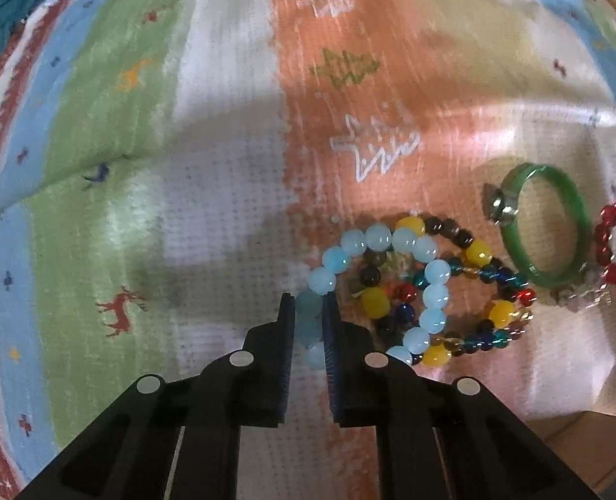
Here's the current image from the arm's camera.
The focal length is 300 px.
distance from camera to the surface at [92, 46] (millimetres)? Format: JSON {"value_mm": 171}
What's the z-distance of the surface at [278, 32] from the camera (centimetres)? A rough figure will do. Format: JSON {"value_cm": 16}
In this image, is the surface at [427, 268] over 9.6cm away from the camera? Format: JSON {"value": true}
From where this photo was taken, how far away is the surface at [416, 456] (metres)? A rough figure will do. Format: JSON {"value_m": 0.05}
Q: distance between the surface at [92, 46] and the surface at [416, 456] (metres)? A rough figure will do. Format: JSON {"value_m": 0.34}
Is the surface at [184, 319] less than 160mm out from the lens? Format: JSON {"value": true}
